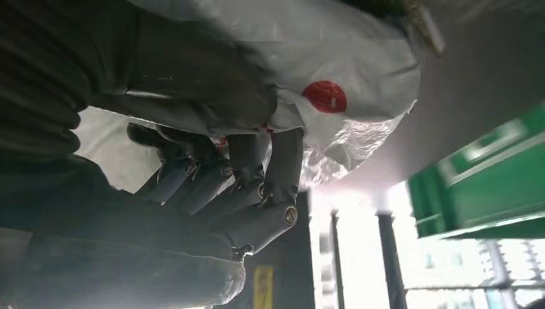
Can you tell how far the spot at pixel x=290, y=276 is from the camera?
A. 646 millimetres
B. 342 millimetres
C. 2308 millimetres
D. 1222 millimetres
B
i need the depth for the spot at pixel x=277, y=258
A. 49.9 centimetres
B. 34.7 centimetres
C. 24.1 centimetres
B
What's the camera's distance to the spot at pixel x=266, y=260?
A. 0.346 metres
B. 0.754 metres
A
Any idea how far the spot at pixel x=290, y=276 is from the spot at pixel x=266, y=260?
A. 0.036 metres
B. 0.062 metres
A
